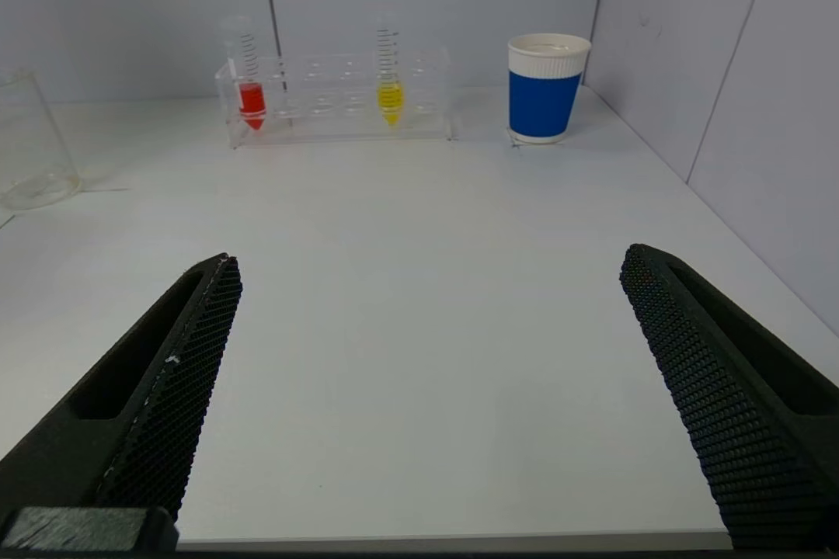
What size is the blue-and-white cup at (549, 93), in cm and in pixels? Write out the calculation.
Actual size ≈ 11.1 cm
Edges: (549, 33), (549, 142)
Apparent size = 142 - 33 = 109 px
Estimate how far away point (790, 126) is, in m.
0.325
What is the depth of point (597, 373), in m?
0.278
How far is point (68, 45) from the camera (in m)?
0.643
